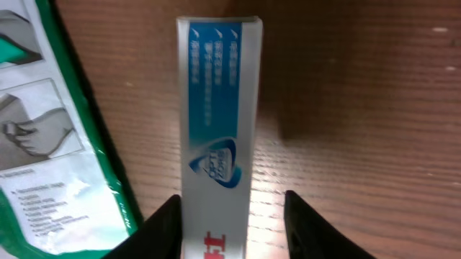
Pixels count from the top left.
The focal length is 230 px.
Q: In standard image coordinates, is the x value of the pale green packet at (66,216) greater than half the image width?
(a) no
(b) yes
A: (a)
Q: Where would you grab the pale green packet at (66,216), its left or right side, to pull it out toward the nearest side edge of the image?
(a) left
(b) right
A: (a)
